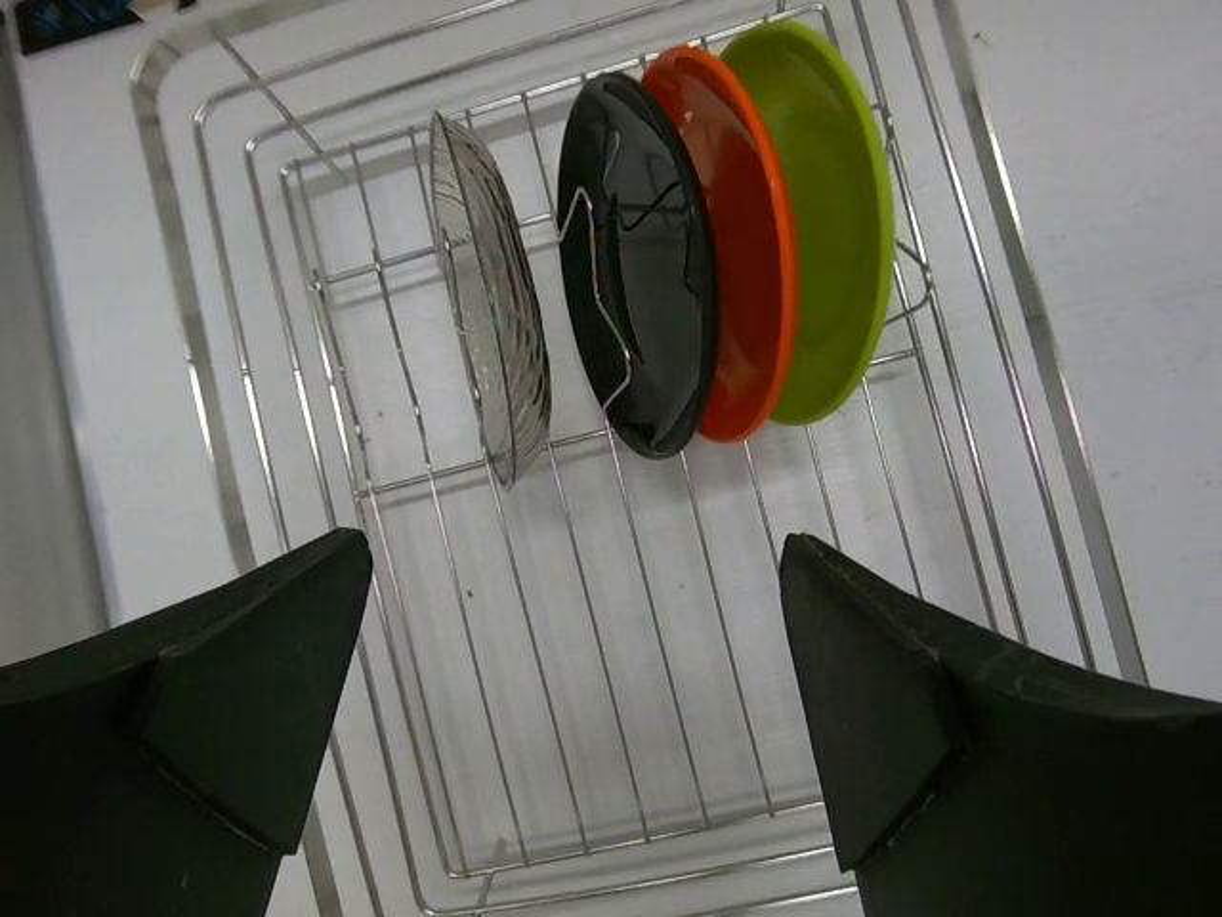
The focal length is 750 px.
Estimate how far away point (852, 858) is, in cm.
10.6
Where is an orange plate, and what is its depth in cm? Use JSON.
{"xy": [707, 104], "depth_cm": 25.5}
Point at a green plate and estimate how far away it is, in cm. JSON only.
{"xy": [804, 86], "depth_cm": 25.4}
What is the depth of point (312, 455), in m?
0.398
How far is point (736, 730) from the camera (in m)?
0.372
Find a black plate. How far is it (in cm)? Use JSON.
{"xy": [621, 153], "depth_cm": 27.2}
